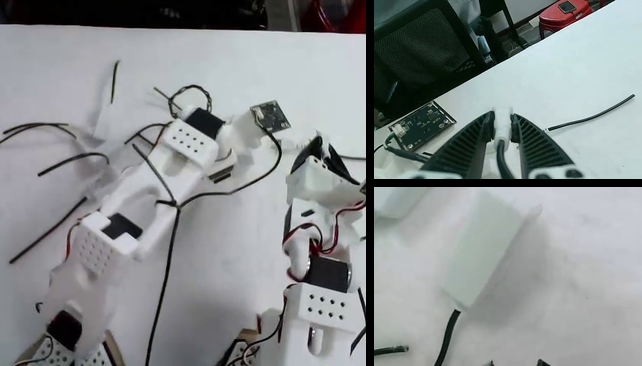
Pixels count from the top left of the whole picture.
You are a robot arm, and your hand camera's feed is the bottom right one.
Prompt: Width across the white block @ <482, 248>, please. (in mm) Number only.
Response: 20

Prompt: What's the biggest dimension of the white block @ <482, 248>? (in mm) Number only.
Response: 47

Prompt: What is the depth value of the white block @ <482, 248>? (in mm) Number only.
Response: 134

